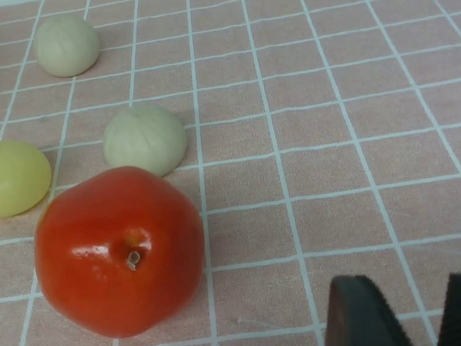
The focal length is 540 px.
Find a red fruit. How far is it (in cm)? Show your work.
Location: (120, 249)
Edges: (43, 292), (198, 214)
Apparent span = √((198 - 43)² + (292 - 214)²) = 174 px
Actual span ≈ 7.7 cm
Distance from the camera = focal length · actual span / apparent span = 540 · 7.7 / 174 = 23.9 cm
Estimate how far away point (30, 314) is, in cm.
28.8
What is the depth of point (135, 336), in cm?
26.7
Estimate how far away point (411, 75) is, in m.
0.37
